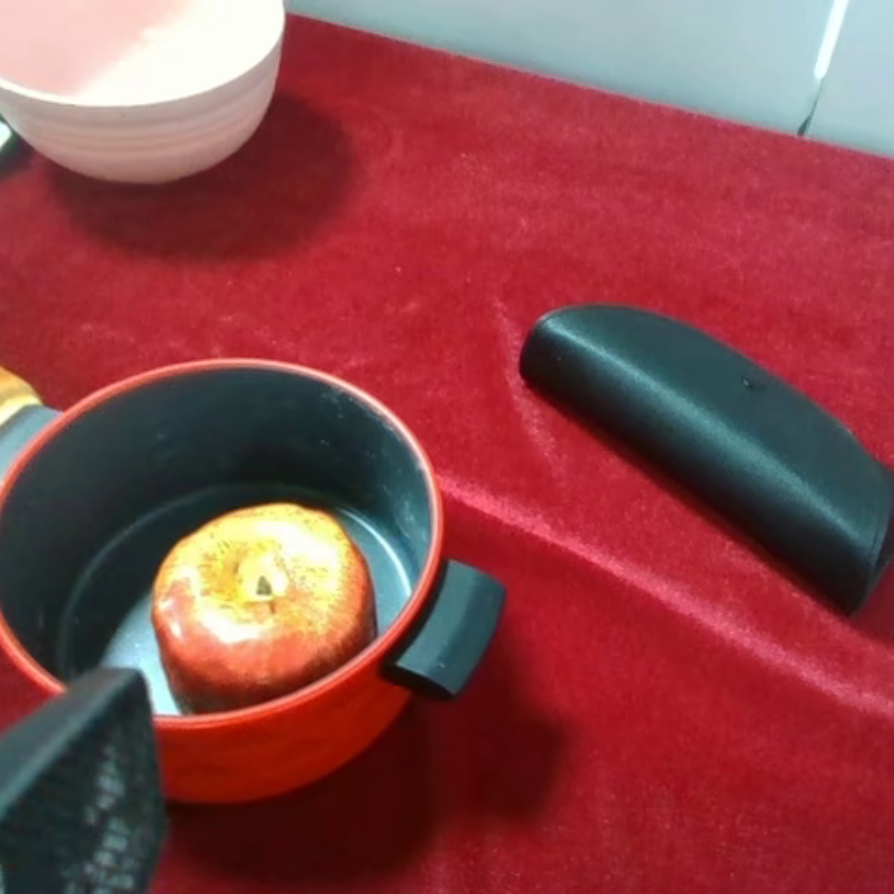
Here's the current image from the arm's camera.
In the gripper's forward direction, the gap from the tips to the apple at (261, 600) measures 20.6 cm.
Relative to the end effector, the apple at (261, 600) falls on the left.
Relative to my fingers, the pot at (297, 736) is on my left.
